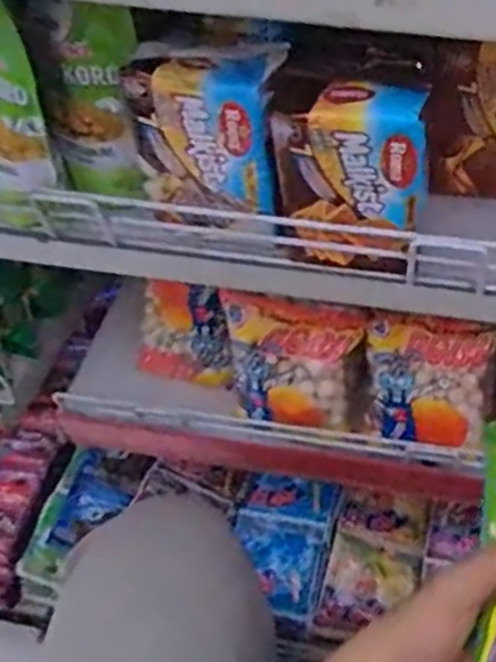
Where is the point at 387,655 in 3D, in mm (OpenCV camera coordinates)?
(74, 162, 399)

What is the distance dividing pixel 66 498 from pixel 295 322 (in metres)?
0.39

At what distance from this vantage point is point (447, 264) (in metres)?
0.40

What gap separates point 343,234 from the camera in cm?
40.3

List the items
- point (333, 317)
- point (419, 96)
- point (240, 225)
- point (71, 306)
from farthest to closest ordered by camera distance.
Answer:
point (71, 306) > point (333, 317) > point (240, 225) > point (419, 96)

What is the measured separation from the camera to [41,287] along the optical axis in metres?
0.73

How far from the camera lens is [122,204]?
435 mm

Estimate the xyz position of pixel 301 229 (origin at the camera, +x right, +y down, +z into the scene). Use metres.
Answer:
(0.031, -0.059, 0.412)

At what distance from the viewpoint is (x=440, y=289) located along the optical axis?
1.384 ft

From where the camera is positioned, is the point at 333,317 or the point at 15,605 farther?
the point at 15,605

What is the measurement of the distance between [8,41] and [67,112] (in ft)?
0.17

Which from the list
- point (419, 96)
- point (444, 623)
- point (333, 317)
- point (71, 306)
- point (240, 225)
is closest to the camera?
point (419, 96)

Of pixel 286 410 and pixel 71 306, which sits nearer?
pixel 286 410

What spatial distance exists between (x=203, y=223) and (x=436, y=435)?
0.27 meters

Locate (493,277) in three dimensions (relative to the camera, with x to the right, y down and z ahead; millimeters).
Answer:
(141, -30, 401)

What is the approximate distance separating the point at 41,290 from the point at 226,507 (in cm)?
29.8

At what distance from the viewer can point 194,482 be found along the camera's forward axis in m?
0.83

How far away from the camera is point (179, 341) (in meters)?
0.67

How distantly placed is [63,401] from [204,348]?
13.6 cm

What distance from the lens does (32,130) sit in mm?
421

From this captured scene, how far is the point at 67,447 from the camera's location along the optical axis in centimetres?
85.2

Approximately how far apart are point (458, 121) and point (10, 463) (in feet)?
2.15

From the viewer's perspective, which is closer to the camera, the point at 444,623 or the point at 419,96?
the point at 419,96
